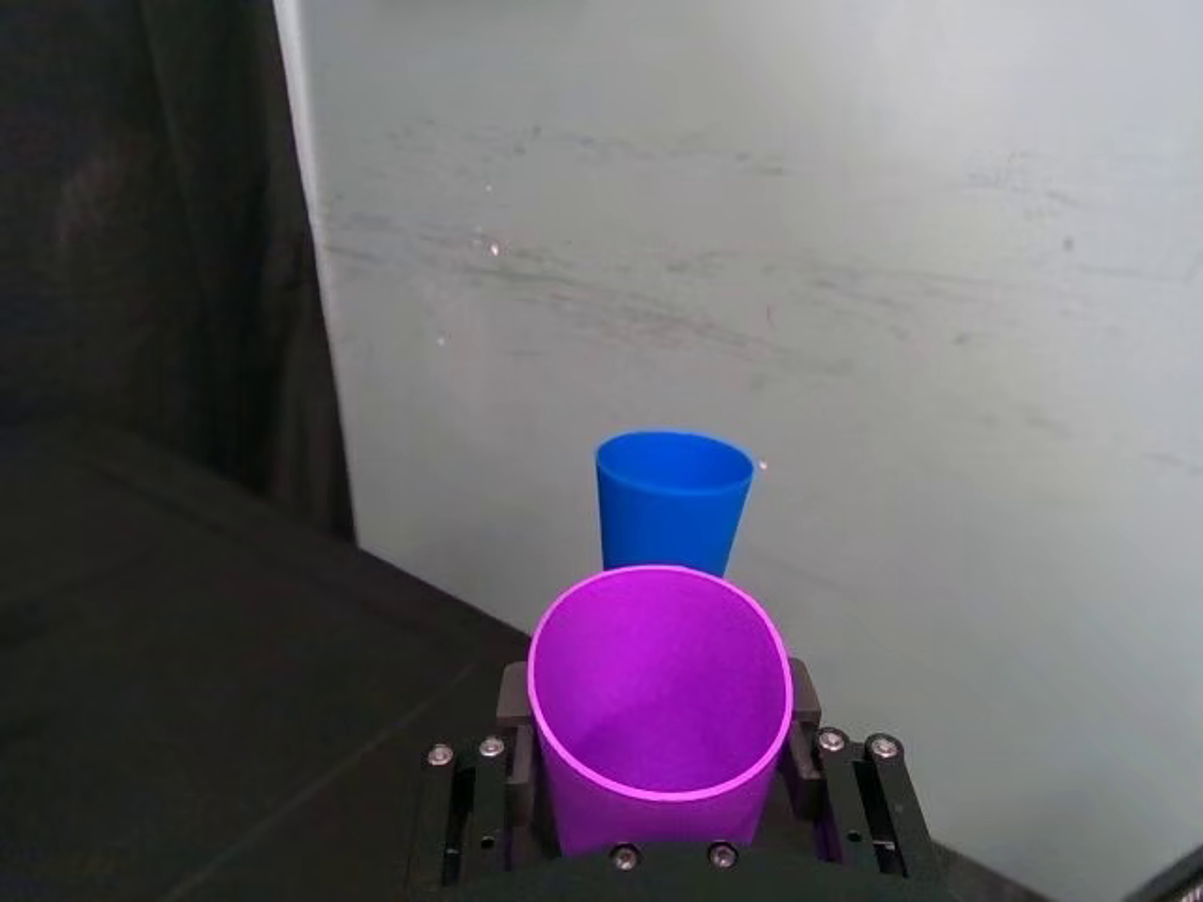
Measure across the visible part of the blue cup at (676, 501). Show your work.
Actual size ≈ 5.7 cm
Edges: (597, 497), (746, 506)
Size in pixels = sqrt((746 - 597)^2 + (506 - 497)^2) = 149 px
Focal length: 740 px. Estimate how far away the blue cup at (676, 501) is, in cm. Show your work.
Depth = focal length * actual size / size in pixels = 740 * 5.7 / 149 = 28.3 cm
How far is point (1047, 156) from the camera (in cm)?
45.4
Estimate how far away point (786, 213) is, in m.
0.564
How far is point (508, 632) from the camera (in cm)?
47.2
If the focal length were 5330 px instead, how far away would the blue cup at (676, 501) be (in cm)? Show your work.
Depth = focal length * actual size / size in pixels = 5330 * 5.7 / 149 = 203.9 cm
